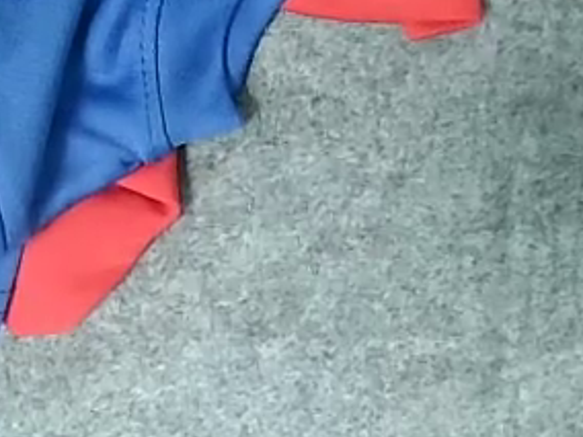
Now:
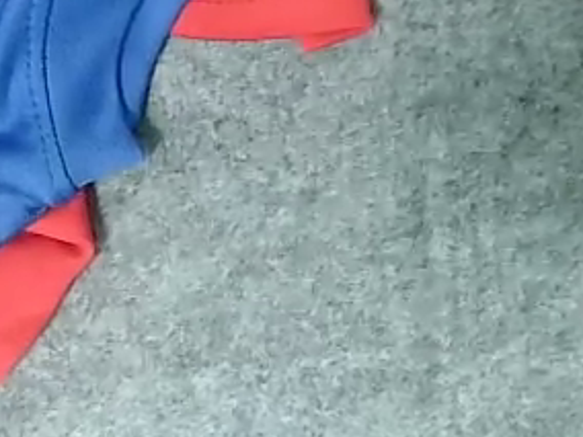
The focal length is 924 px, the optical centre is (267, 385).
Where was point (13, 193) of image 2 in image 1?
[111, 145]
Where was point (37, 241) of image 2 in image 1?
[126, 195]
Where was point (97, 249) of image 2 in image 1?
[182, 210]
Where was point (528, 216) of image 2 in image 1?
out of view
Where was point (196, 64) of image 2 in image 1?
[301, 41]
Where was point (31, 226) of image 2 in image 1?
[123, 180]
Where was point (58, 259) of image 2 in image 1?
[143, 215]
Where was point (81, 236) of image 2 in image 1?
[168, 196]
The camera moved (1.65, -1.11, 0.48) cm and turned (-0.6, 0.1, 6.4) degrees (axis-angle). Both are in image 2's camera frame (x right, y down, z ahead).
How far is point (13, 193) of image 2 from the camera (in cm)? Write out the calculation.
Match in image 1: (111, 145)
Lens distortion: small
With the camera's turn undone = (111, 145) rotated by (0.6, -0.1, -6.4) degrees = (83, 154)
Shift in x = 83 - 13 = 70 px
Pixels from centre = 83 - 267 = -184 px
Depth = (focal length · move right - pixels from centre · move ahead) / shift = (924 · 1.65 - (-184) · 0.48) / 70 = (1524.6 - (-88.32)) / 70 = 1612.92 / 70 = 23.0 cm
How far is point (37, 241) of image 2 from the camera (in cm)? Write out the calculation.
Match in image 1: (126, 195)
Lens distortion: small
With the camera's turn undone = (126, 195) rotated by (0.6, -0.1, -6.4) degrees = (103, 202)
Shift in x = 103 - 37 = 66 px
Pixels from centre = 103 - 267 = -164 px
Depth = (focal length · move right - pixels from centre · move ahead) / shift = (924 · 1.65 - (-164) · 0.48) / 66 = (1524.6 - (-78.72)) / 66 = 1603.32 / 66 = 24.3 cm
